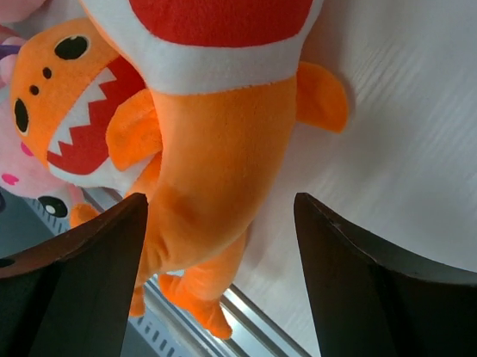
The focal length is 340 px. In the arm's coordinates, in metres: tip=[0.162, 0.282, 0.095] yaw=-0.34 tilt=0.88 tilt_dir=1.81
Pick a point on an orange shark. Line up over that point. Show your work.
Orange shark: pixel (213, 21)
Going straight down, the gripper lands at: (226, 196)
Gap right in the picture ≈ 0.001 m
Gap up in the picture ≈ 0.073 m
Picture right, in the arm's axes = (cos(yaw), sin(yaw)) = (cos(-0.34), sin(-0.34)) = (0.943, -0.333)
Picture up, in the arm's axes = (-sin(yaw), cos(yaw)) = (0.333, 0.943)
Move = gap right × picture right + gap up × picture up = 0.001 × (0.943, -0.333) + 0.073 × (0.333, 0.943) = (0.025, 0.069) m
Target = tip + move = (0.162, 0.282) + (0.025, 0.069) = (0.187, 0.351) m
Distance to move = √(0.025² + 0.069²) = 0.073 m
Lined up already (within 0.02 m)? 0.073 ≥ 0.02, so no
